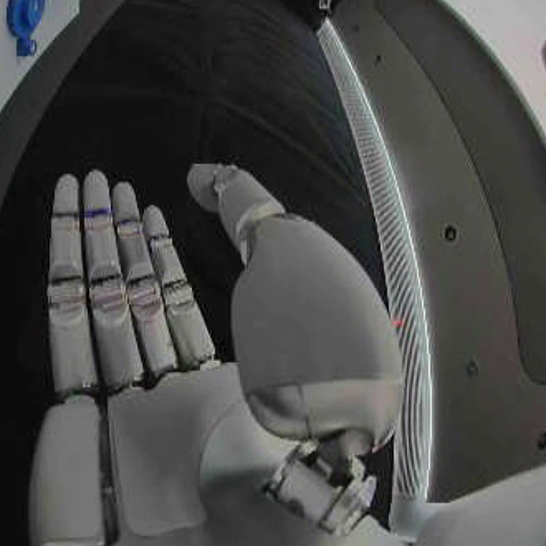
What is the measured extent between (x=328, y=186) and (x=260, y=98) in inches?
20.07

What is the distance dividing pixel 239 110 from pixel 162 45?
40.9cm

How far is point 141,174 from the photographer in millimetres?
538

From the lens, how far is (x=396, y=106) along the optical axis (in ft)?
4.953

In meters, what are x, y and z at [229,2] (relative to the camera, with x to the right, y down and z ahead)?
(-0.206, -1.458, 1.047)

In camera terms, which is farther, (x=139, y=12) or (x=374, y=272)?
(x=374, y=272)

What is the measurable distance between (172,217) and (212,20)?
3.412 feet

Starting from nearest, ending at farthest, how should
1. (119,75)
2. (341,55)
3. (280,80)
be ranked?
1. (119,75)
2. (280,80)
3. (341,55)

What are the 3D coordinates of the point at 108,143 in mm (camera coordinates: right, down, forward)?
(-463, -296, 477)

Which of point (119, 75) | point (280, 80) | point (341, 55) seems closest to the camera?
point (119, 75)

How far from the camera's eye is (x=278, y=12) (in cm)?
151.0

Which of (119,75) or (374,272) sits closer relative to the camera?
(119,75)

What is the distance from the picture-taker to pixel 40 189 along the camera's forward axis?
13.05 inches

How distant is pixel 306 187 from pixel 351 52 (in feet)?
6.161

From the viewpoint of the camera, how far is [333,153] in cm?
131.3

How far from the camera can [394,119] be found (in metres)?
1.523

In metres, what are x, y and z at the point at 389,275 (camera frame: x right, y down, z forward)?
(0.713, 0.027, 1.307)

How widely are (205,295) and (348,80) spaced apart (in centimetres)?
210.1

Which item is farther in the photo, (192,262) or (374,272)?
(374,272)

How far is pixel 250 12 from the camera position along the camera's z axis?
118.0 centimetres

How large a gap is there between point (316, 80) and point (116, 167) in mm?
1614

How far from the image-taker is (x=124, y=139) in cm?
51.2

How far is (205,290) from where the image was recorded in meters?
0.627
